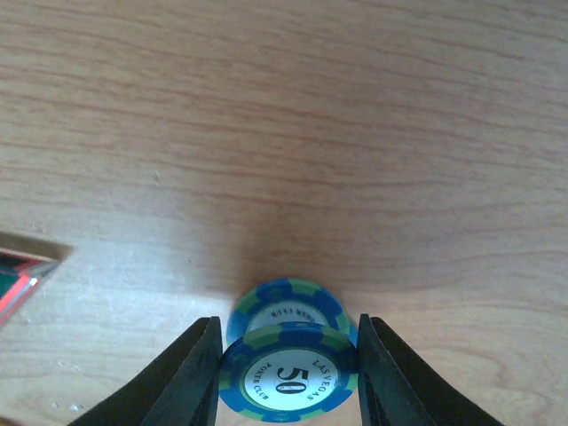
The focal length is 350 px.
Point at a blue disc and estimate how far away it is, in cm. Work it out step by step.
Pixel: (285, 299)
Edge pixels: (233, 311), (344, 311)
Size in the image = 344 - 233 = 111 px
Real size: about 3.5 cm
Distance = focal length * real size / size in the image = 350 * 3.5 / 111 = 11.0 cm
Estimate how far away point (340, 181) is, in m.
0.105
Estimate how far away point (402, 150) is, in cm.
10.3
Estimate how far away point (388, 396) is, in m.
0.065
